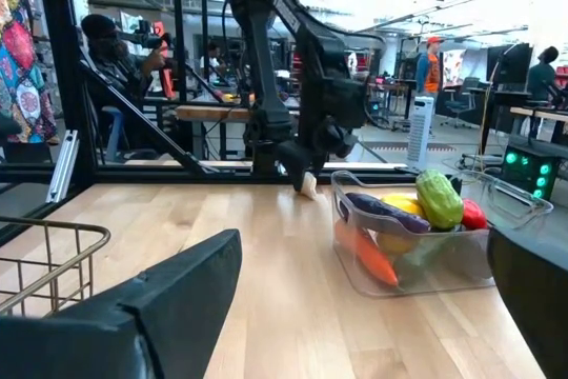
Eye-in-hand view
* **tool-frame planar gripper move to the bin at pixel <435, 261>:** right by 117 millimeters, down by 159 millimeters
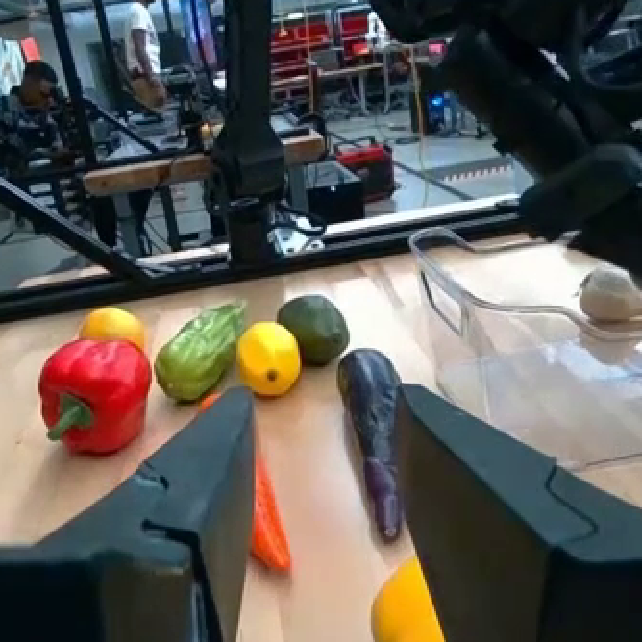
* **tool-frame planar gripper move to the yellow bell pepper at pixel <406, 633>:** right by 40 millimeters, down by 118 millimeters
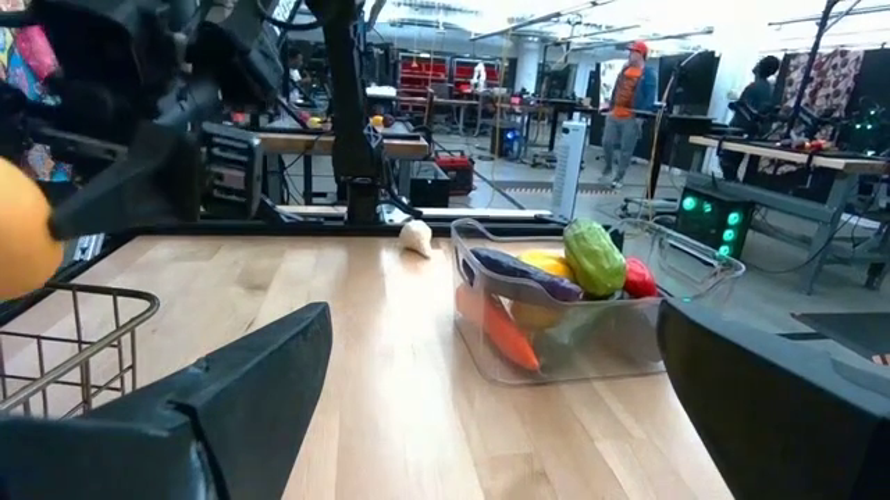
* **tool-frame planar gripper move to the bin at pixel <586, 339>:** right by 114 millimeters, down by 154 millimeters
